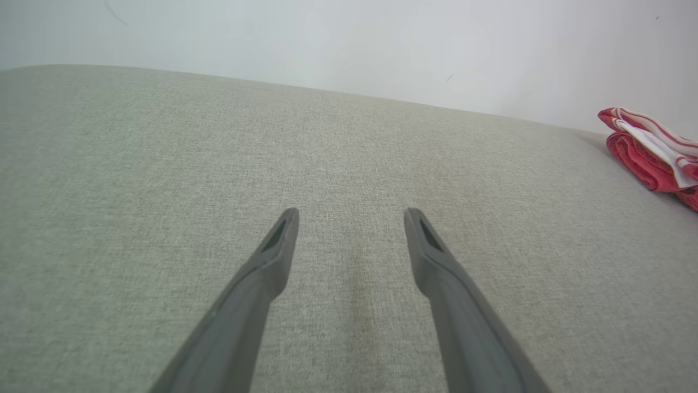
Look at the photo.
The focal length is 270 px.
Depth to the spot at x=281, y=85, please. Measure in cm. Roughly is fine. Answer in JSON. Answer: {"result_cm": 30}
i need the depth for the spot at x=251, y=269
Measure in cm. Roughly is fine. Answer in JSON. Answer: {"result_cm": 8}
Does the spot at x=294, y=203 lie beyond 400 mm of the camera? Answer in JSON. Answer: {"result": false}
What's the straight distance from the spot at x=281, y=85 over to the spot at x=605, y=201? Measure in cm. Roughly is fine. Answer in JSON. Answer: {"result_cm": 35}
